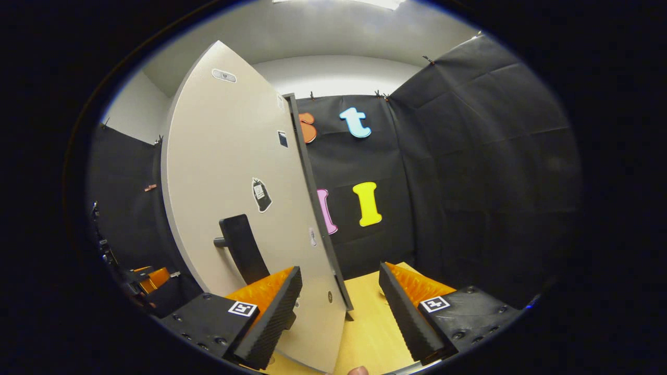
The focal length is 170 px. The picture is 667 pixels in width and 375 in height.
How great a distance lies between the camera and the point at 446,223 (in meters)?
0.69

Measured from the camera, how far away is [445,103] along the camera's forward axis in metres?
0.55

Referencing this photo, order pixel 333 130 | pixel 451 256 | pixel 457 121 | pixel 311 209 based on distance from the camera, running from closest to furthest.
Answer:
pixel 311 209 < pixel 457 121 < pixel 451 256 < pixel 333 130

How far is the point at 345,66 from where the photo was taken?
1174 mm

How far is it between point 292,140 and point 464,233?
801 millimetres

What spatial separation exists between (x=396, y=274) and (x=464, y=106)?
775 millimetres

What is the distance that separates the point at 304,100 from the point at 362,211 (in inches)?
33.91

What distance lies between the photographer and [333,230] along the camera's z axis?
2.886 ft

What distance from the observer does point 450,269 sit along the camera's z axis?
636 mm

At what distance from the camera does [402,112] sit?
33.87 inches

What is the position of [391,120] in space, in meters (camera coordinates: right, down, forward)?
(0.370, -0.538, 0.973)

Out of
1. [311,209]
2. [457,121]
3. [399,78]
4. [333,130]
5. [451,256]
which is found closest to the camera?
[311,209]

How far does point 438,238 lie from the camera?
739 mm

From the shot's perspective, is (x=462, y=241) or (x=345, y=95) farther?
(x=345, y=95)

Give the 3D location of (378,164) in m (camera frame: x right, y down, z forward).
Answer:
(0.248, -0.179, 0.934)

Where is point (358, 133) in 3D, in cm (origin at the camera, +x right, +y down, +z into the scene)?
(13.9, -39.0, 92.2)

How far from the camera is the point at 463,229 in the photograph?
581 millimetres

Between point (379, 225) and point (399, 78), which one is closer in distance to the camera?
point (379, 225)

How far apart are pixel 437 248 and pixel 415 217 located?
0.841 ft

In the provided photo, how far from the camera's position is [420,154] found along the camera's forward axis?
0.80 m

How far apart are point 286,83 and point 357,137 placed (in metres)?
0.78

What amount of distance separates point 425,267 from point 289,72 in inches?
75.27

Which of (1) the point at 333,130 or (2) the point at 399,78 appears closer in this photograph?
(1) the point at 333,130
